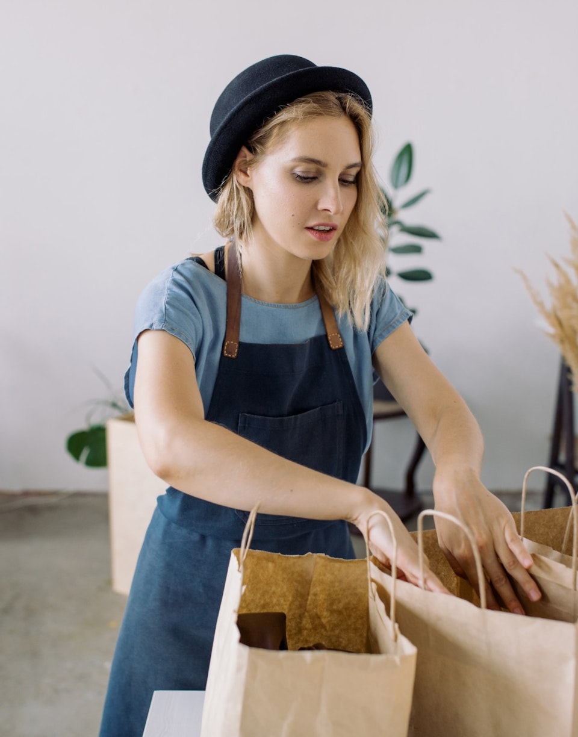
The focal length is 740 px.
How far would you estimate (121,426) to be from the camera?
276 cm

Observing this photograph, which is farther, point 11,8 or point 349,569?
point 11,8

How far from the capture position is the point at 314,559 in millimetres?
932

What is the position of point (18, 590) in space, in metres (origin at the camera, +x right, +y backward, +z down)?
(-1.08, -2.95, 0.88)

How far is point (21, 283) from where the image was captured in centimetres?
355

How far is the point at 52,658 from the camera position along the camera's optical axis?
2.53 metres

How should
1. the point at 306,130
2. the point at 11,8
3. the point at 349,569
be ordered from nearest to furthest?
1. the point at 349,569
2. the point at 306,130
3. the point at 11,8

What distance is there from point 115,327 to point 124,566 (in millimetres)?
1247

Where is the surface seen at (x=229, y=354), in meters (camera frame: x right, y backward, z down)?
(-0.10, -1.28, -0.02)

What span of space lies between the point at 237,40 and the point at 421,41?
86 cm

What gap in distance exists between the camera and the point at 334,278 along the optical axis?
1.40m

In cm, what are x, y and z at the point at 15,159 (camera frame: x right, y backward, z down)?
(-127, -344, -97)

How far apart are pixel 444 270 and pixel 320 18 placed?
1.32 metres

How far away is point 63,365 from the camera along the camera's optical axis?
367 cm

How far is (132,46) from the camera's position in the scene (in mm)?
3383

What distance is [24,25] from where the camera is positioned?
331 cm

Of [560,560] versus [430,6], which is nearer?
[560,560]

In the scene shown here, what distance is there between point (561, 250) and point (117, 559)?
8.36 ft

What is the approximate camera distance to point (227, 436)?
38.2 inches

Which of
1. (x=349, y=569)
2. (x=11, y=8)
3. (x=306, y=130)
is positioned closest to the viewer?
(x=349, y=569)

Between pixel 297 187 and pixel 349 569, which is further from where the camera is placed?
pixel 297 187

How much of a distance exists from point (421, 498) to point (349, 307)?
270 cm

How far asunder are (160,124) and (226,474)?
2.88 metres
